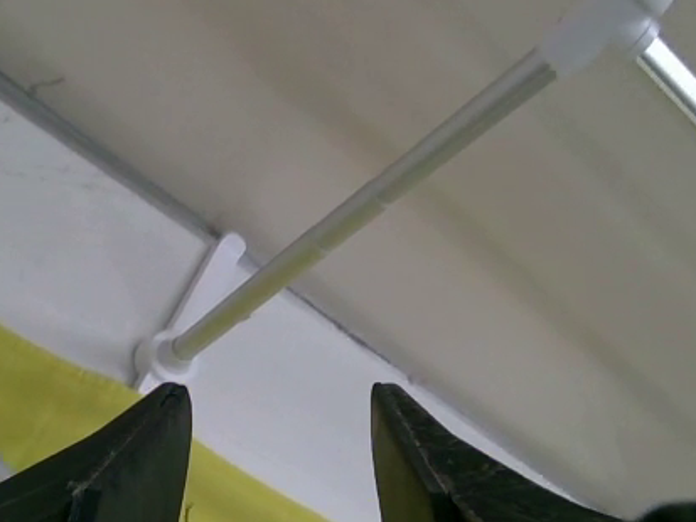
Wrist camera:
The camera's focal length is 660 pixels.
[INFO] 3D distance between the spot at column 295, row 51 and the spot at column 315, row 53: 0.02 metres.
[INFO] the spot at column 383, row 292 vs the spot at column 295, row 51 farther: The spot at column 383, row 292.
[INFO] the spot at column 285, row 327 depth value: 0.77 metres.
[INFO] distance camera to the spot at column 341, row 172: 0.69 metres.
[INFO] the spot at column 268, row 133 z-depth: 0.68 metres.
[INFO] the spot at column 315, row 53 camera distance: 0.61 metres.
